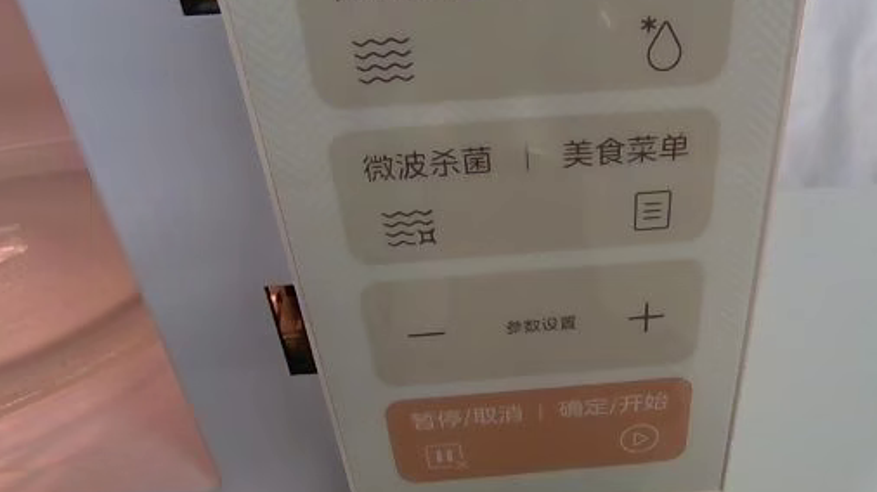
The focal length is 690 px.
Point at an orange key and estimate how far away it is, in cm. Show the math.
Location: (538, 428)
Edge pixels: (391, 443), (688, 418)
Span in pixels = √((688 - 391)² + (443 - 418)²) = 298 px
Physical span ≈ 5.9 cm
Distance from the camera = focal length × physical span / span in pixels = 690 × 5.9 / 298 = 13.7 cm
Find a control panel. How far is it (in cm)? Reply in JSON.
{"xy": [508, 179], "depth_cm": 10.5}
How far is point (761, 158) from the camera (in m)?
0.106
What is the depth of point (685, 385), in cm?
13.0
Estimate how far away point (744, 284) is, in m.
0.119
